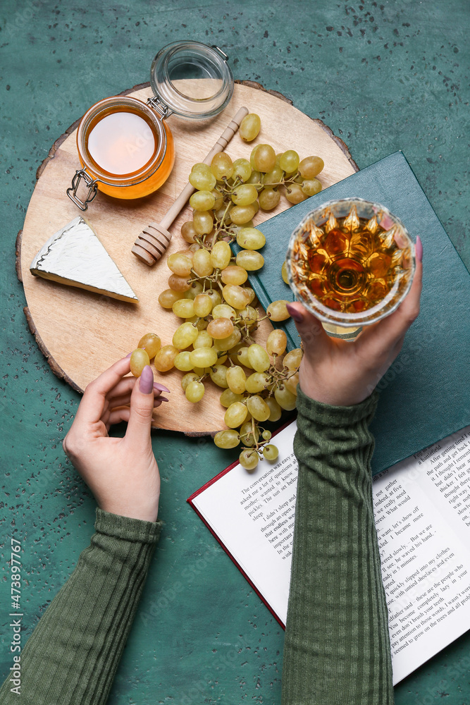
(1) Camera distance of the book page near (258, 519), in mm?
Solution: Approximately 587 mm
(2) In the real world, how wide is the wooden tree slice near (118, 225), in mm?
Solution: Approximately 313 mm
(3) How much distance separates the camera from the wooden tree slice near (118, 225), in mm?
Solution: Approximately 583 mm
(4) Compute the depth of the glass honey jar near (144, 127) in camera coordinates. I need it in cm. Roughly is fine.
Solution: Approximately 57 cm
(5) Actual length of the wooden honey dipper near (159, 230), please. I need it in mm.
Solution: Approximately 160 mm
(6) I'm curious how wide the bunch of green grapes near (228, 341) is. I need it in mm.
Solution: Approximately 120 mm
